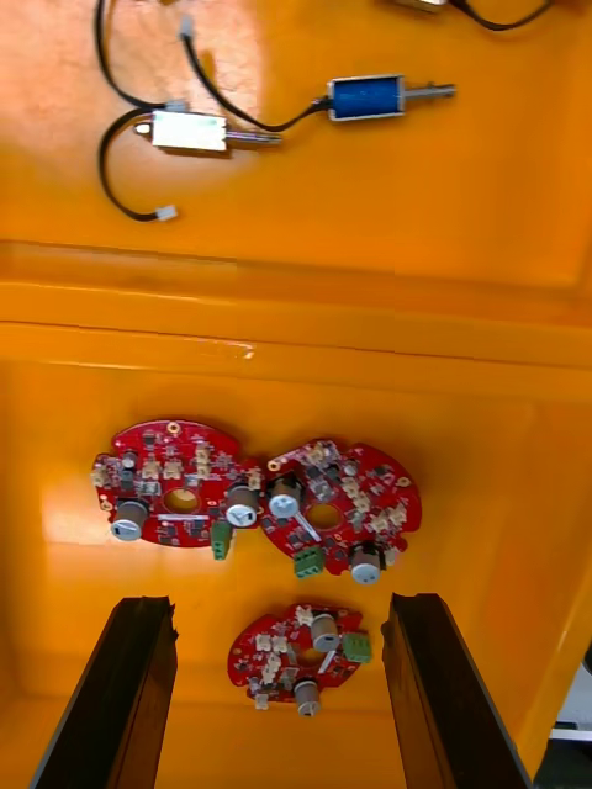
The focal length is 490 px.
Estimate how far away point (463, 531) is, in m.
0.284
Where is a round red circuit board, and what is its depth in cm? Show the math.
Pixel: (270, 656)
Edge pixels: (228, 674), (359, 631)
Apparent size = √((359 − 228)² + (674 − 631)²) = 138 px
Actual size ≈ 8.8 cm
Distance from the camera = focal length × actual size / apparent size = 490 × 8.8 / 138 = 31.2 cm
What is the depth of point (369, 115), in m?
0.200
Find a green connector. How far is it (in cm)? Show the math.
Pixel: (307, 562)
Edge pixels: (294, 566), (323, 558)
Apparent size = √((323 − 294)² + (566 − 558)²) = 30 px
Actual size ≈ 1.7 cm
Distance from the camera = focal length × actual size / apparent size = 490 × 1.7 / 30 = 27.8 cm
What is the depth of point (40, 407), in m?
0.253
